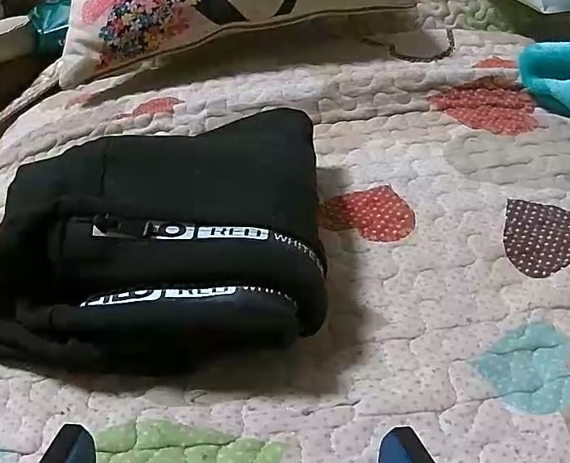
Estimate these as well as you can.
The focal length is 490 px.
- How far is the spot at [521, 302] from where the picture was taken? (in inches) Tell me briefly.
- In this image, the depth of the spot at [521, 302] is roughly 9.4 in.
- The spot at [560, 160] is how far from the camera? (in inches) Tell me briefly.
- Seen from the camera, the spot at [560, 160] lies at a depth of 13.0 in.
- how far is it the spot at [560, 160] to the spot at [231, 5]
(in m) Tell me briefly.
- Measured in 3D, the distance from the spot at [560, 160] to the spot at [231, 5] is 0.337 m.
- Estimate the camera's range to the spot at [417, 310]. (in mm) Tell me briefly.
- In camera coordinates, the spot at [417, 310] has a depth of 243 mm.
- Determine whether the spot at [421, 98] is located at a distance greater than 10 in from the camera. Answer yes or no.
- yes
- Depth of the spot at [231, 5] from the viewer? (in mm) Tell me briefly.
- The spot at [231, 5] sits 459 mm from the camera.
